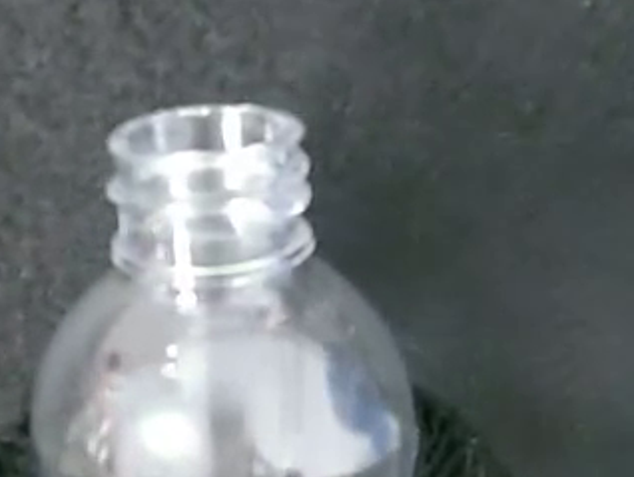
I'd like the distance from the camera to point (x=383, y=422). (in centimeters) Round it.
It's about 11 cm away.
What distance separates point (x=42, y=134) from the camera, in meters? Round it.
Around 0.13 m.
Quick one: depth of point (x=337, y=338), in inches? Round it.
Maybe 4 in.
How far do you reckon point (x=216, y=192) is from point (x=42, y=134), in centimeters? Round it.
They're about 3 cm apart.
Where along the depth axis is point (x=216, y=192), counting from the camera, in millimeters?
That's 108 mm.
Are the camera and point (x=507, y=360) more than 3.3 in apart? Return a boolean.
True
